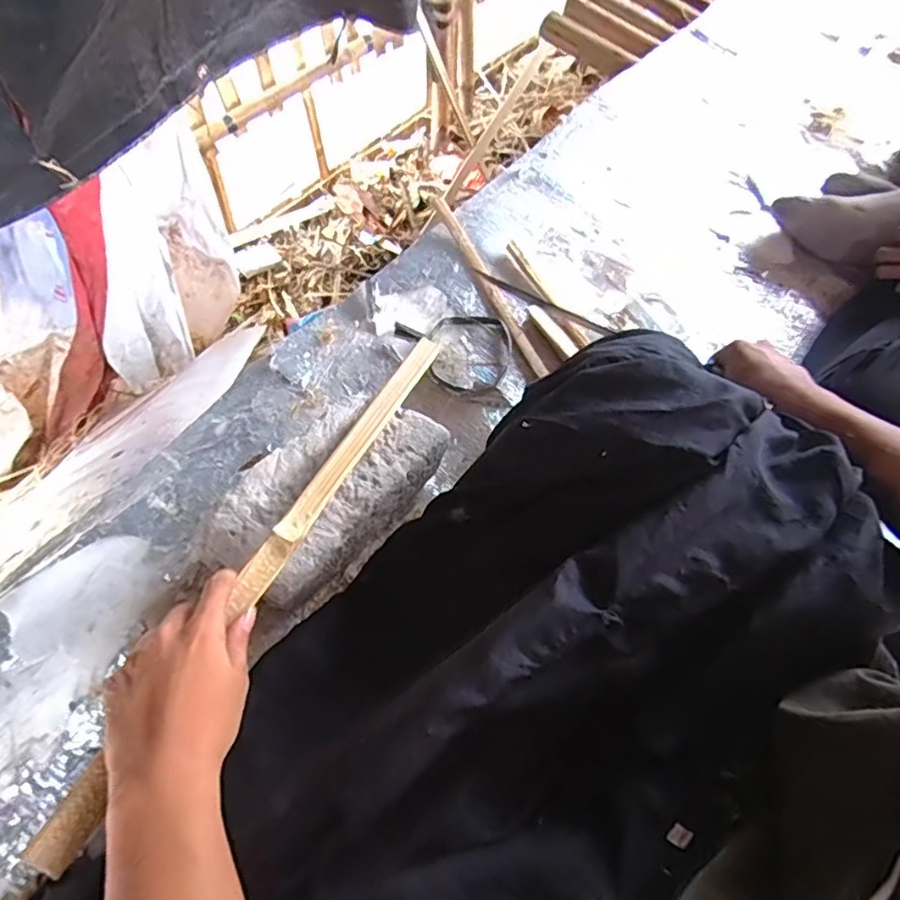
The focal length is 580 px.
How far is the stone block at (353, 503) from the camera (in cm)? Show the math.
Opposite edges: (234, 568), (409, 409)
Actual span ~ 23.7 cm
Apparent span = sqrt((409 - 234)**2 + (568 - 409)**2) = 236 px
Distance from the camera = focal length * actual span / apparent span = 580 * 23.7 / 236 = 58.2 cm
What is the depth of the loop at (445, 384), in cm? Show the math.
Opposite edges: (395, 335), (508, 335)
Actual span ~ 14.2 cm
Apparent span = 508 - 395 = 113 px
Distance from the camera = focal length * actual span / apparent span = 580 * 14.2 / 113 = 72.9 cm
